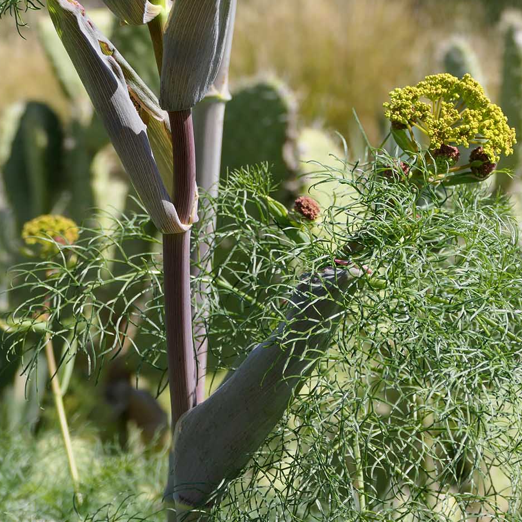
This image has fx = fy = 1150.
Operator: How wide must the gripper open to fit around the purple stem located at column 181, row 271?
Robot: I'd put it at 0.7 in.
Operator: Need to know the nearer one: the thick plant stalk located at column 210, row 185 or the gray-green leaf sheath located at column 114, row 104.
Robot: Should be the gray-green leaf sheath.
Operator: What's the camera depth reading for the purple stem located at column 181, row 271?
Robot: Around 36.9 in.
